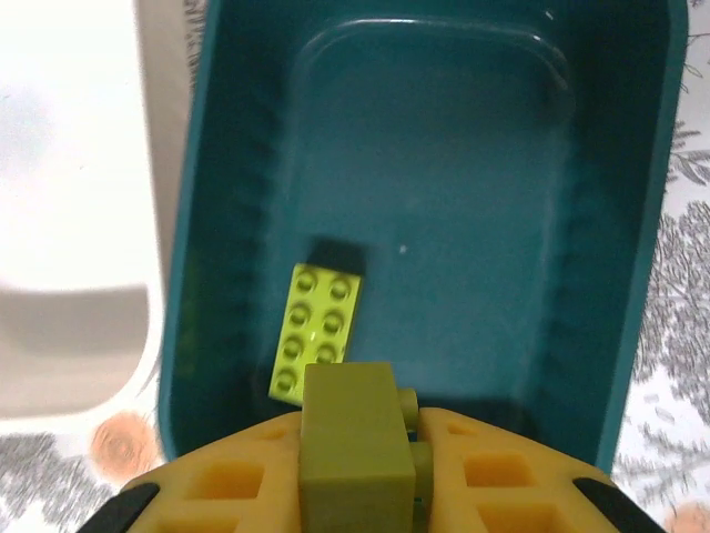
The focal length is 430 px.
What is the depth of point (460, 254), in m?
0.208
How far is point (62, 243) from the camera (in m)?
0.241
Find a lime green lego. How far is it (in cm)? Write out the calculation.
Position in the image: (353, 428)
Endpoints: (301, 448), (429, 448)
Size in the image = 429 − 301 = 128 px
Actual size ≈ 2.2 cm
Distance from the camera = focal length × actual size / size in the image = 430 × 2.2 / 128 = 7.4 cm
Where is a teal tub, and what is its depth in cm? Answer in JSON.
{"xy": [621, 222], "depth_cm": 15.1}
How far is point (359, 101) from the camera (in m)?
0.212
